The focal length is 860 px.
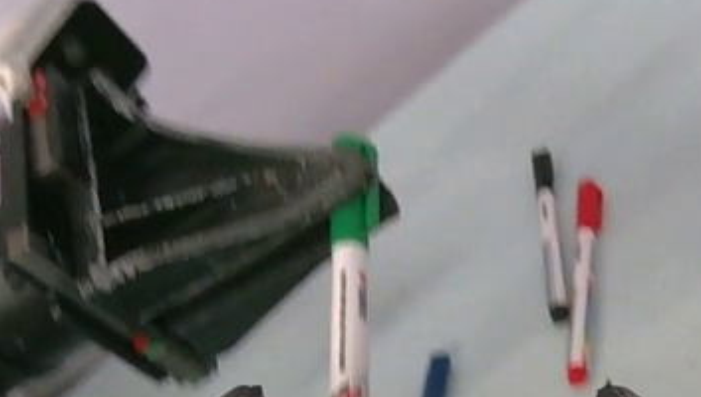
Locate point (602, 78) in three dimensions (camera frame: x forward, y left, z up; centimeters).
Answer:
(57.8, -17.1, 8.1)

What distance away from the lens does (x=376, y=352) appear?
0.49 m

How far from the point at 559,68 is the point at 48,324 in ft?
1.43

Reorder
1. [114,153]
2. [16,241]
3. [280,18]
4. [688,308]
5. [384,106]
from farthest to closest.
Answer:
[384,106]
[280,18]
[688,308]
[114,153]
[16,241]

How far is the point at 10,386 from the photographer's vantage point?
0.29m

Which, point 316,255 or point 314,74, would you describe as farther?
point 314,74

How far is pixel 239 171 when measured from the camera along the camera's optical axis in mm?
269

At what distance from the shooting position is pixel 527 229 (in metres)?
0.51

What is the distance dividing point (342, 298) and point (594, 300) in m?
0.25

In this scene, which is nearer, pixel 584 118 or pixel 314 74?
pixel 584 118

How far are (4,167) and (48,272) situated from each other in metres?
0.05

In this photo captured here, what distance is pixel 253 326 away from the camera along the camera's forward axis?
27.5cm

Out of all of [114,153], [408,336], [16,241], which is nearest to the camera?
[16,241]

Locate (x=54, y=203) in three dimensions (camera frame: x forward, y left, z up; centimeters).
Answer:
(27.5, 9.0, -0.2)

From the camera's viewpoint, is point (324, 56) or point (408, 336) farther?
point (324, 56)

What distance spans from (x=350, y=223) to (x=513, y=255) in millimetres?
267

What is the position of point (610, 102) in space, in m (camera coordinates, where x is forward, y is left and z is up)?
(0.555, -0.170, 0.062)

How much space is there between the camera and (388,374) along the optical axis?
1.550 ft

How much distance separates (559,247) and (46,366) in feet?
0.93

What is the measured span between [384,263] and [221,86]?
0.720 ft

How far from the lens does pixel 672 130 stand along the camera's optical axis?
50.4cm

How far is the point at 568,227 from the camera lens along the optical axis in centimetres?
48.6

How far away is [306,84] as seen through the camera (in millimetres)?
716
